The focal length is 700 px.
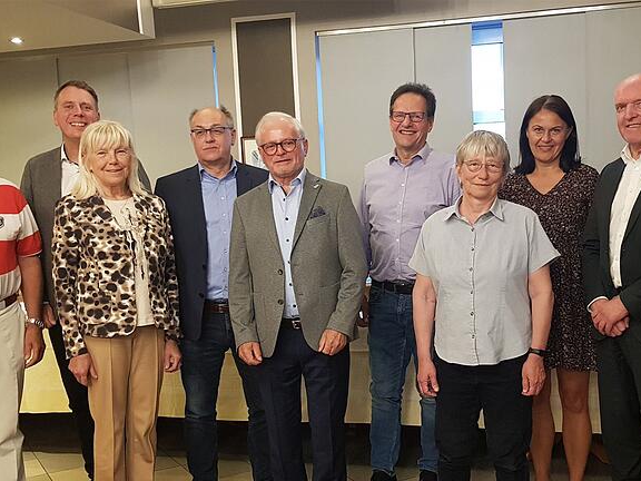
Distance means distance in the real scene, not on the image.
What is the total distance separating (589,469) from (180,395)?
7.01 feet

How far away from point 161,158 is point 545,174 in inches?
165

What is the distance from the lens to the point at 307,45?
5964 millimetres

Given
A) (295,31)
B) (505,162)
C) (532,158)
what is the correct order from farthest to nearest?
(295,31) > (532,158) > (505,162)

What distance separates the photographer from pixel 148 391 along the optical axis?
2.72 meters

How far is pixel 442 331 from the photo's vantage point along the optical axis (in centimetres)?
255

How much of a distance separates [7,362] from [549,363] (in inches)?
87.9

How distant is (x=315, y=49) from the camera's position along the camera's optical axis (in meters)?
5.96

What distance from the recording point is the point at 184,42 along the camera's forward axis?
6.14 m

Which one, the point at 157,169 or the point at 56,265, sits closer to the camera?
the point at 56,265

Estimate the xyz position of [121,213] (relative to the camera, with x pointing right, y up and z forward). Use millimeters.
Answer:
(-751, 103, 2620)

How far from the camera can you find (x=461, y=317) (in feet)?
8.18

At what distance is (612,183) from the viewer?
2.67 metres

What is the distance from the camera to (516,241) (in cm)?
248

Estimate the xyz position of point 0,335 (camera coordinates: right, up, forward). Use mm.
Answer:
(-1297, -386, 2798)

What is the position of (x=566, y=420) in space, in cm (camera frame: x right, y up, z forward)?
(106, -78, 305)

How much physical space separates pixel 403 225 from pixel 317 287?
630 mm

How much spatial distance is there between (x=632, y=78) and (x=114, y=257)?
2.01 metres

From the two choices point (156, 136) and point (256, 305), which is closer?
point (256, 305)

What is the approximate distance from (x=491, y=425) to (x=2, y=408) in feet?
6.40

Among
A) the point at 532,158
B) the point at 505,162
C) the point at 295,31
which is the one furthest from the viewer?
the point at 295,31

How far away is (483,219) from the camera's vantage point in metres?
2.51
